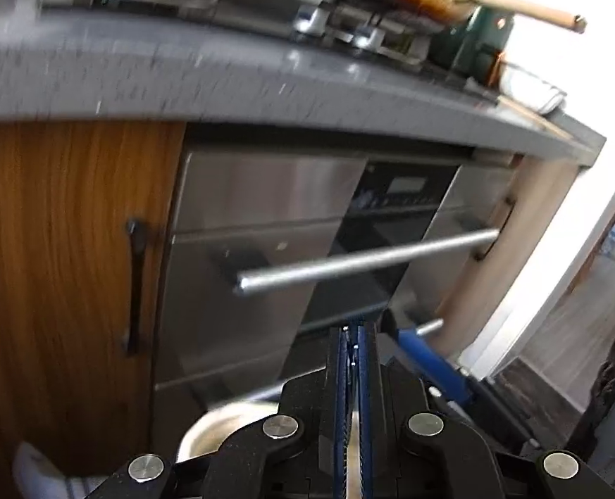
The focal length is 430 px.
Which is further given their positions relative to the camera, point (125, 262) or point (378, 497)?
point (125, 262)

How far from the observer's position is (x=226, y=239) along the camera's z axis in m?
0.40

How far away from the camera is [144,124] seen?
10.93 inches

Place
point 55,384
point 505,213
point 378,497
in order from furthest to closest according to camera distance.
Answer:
point 505,213, point 55,384, point 378,497

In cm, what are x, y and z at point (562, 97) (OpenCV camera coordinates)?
(61.8, -37.4, 88.3)

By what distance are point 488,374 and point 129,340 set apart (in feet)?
3.92

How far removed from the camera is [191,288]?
1.332ft

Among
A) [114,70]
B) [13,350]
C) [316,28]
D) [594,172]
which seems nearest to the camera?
[114,70]

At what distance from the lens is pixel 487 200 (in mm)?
691

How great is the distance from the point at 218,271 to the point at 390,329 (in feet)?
0.69

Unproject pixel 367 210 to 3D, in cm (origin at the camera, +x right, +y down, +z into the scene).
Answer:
(6.9, -4.6, 49.7)

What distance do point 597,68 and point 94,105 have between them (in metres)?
1.14

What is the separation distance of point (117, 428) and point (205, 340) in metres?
0.17

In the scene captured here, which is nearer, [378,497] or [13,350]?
[378,497]

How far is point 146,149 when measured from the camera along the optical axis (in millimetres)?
291

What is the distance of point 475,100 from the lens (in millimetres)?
537

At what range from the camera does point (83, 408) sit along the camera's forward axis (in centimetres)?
40.8

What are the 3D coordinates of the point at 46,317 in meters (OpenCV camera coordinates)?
(-0.223, 0.058, 0.317)

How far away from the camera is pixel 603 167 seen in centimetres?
90.3

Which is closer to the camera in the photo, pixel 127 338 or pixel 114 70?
pixel 114 70

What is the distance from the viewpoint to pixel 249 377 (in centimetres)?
57.3

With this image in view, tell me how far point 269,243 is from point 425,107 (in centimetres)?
20.4

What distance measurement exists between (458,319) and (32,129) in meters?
0.99
